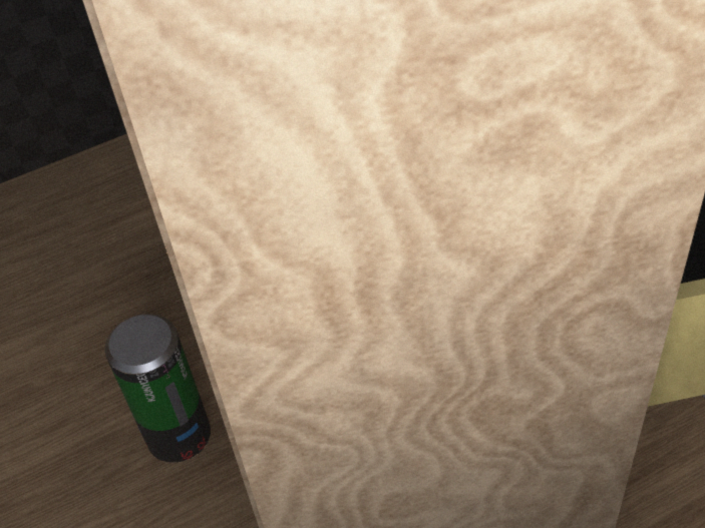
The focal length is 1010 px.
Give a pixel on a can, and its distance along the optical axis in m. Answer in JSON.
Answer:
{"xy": [158, 387], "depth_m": 0.723}

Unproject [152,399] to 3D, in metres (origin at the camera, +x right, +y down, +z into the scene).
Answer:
(-0.145, 0.098, 0.731)

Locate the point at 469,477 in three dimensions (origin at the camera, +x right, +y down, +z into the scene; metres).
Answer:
(0.054, 0.099, 0.465)

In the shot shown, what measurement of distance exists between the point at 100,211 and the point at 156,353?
0.33 m

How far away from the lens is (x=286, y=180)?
30.4cm

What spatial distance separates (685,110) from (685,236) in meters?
0.06

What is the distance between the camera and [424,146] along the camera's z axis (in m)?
0.30

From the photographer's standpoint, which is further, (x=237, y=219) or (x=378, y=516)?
(x=378, y=516)

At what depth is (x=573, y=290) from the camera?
1.222ft

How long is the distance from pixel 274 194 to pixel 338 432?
142 mm

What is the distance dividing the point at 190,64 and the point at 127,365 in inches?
18.55

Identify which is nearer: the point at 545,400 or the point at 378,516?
the point at 545,400

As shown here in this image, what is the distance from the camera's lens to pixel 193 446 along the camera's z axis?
793mm

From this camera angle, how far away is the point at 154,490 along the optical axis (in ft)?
2.59

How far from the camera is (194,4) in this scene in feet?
0.83

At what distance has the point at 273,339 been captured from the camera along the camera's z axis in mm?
360

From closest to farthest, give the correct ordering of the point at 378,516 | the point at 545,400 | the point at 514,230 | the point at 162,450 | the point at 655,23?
the point at 655,23
the point at 514,230
the point at 545,400
the point at 378,516
the point at 162,450

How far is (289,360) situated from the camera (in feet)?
1.22
